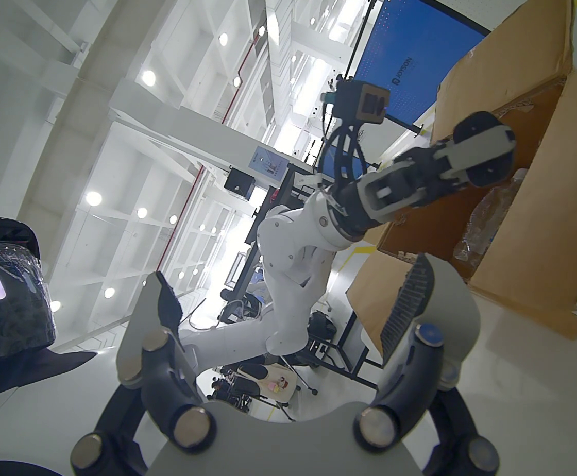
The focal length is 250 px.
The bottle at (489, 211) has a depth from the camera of 41.1 centimetres.
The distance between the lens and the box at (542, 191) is 20.9 centimetres.
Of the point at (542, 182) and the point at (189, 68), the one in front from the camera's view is the point at (542, 182).
